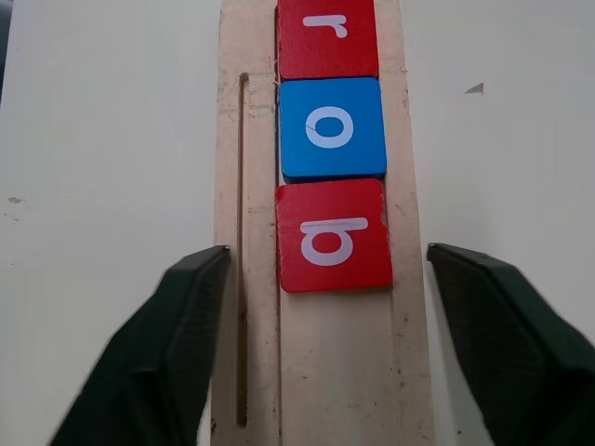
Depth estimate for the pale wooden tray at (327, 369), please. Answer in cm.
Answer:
10 cm.
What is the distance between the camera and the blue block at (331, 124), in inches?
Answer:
4 in.
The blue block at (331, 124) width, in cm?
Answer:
3 cm.
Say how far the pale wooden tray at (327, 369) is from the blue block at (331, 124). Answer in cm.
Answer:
7 cm.
